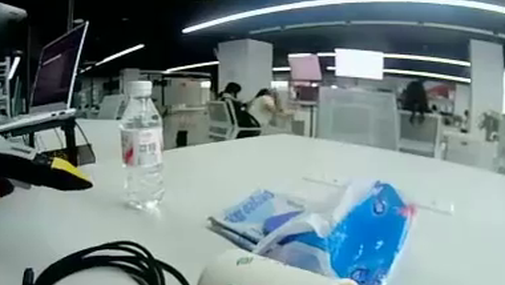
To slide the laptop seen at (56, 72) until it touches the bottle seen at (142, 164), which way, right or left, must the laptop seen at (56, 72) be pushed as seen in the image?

Right.

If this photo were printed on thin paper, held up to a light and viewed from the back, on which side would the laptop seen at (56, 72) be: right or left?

Right.

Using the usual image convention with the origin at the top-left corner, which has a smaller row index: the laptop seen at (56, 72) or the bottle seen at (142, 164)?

The laptop.

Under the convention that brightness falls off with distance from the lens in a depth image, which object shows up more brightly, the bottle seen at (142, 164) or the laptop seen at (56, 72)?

The bottle.

